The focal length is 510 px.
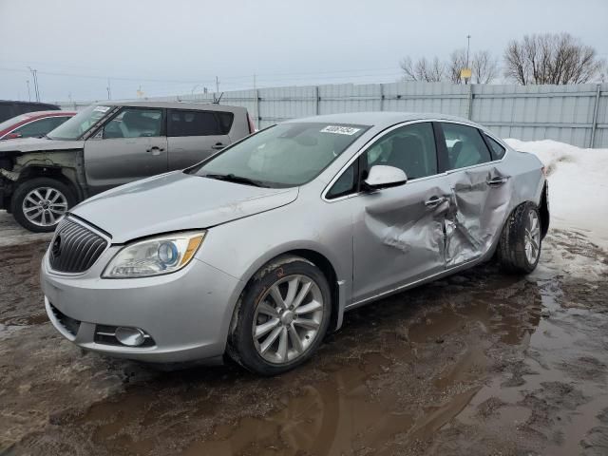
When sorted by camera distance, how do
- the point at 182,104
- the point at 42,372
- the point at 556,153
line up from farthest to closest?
the point at 556,153 → the point at 182,104 → the point at 42,372

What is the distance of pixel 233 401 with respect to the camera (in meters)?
2.86

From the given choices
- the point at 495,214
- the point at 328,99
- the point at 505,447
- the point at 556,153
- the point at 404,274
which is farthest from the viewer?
the point at 328,99

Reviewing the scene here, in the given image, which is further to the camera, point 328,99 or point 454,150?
point 328,99

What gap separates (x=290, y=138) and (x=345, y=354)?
1763 mm

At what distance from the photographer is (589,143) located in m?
14.5

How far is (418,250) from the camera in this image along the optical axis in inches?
150

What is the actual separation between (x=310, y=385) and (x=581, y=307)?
8.72ft

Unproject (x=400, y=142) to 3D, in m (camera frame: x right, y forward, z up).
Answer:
(0.75, 3.94, 0.67)

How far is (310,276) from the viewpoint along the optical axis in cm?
311

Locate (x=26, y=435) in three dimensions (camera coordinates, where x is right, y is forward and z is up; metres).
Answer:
(-1.40, 2.55, -1.05)

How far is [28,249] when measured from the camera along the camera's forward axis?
20.1 feet

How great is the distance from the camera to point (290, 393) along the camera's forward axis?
294 centimetres

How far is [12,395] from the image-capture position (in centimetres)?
290

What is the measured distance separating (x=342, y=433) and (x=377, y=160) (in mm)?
1948

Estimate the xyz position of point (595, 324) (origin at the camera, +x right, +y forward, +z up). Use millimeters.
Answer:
(2270, 3939, -752)

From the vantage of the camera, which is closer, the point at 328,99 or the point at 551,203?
the point at 551,203

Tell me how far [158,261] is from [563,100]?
15.4 meters

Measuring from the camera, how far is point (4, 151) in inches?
261

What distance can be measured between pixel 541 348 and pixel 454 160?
1645mm

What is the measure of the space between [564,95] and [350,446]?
15.3 m

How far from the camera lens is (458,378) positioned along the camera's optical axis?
3.11 meters

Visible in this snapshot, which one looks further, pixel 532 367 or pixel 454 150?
pixel 454 150
